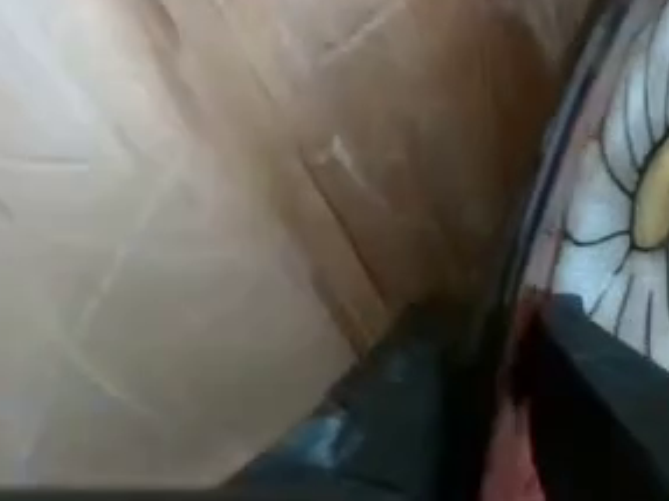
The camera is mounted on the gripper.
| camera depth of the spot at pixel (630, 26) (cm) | 9.1 |
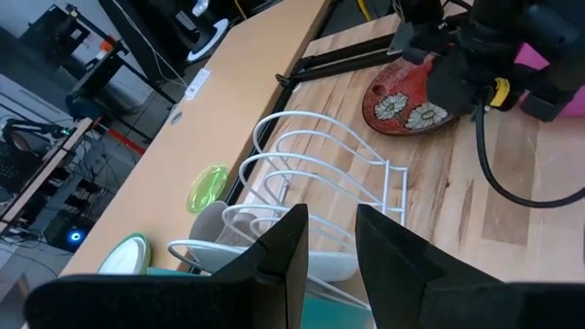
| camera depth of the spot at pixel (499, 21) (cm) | 26.3 |
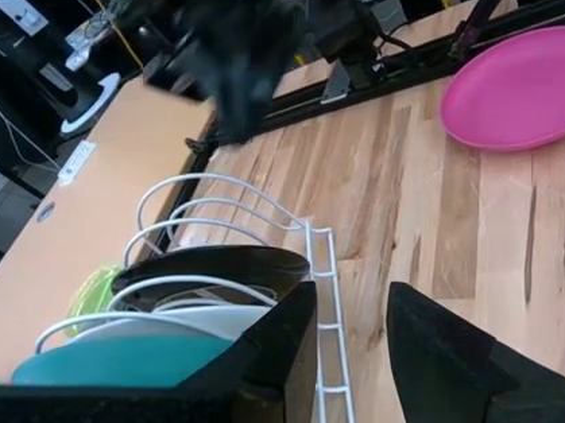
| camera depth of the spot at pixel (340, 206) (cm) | 60.2 |
